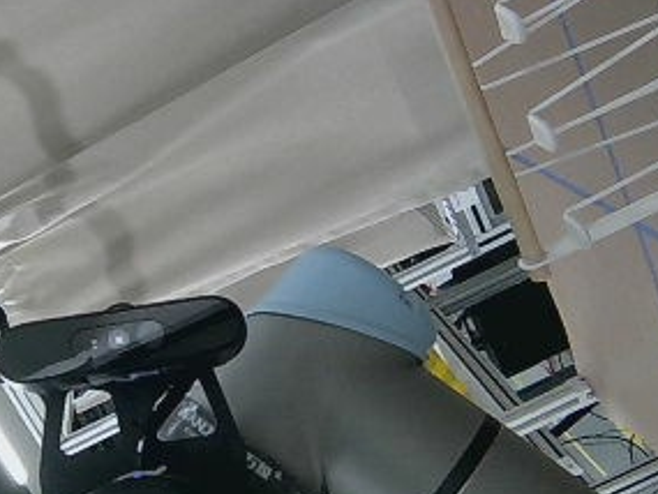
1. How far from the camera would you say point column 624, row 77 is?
0.93m.
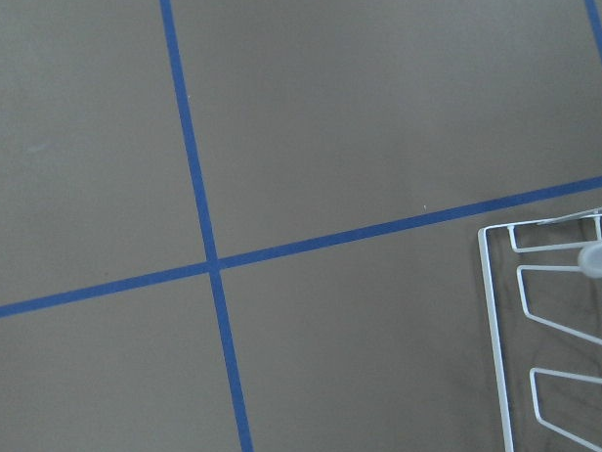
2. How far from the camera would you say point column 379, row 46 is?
0.45m.
